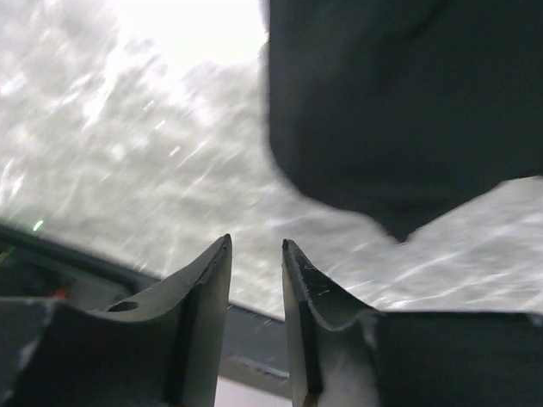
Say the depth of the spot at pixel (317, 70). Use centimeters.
14.2 cm.
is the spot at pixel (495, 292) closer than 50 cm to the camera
Yep.
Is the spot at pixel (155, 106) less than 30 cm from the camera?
Yep.
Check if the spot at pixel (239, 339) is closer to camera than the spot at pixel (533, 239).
Nope.
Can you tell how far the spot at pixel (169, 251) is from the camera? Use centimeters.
23.6 cm.
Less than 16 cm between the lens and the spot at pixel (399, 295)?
Nope.
